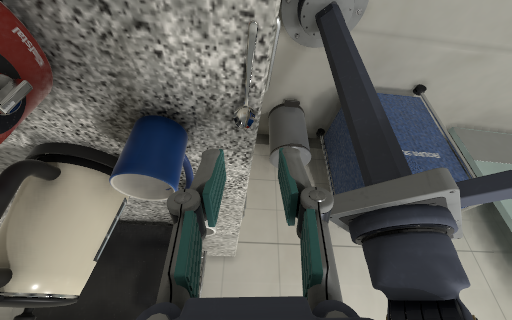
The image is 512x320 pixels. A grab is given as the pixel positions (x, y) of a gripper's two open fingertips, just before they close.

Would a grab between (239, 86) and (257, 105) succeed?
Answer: No

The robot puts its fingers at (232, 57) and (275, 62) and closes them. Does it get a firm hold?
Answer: No

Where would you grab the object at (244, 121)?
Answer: [[235, 92], [258, 93]]

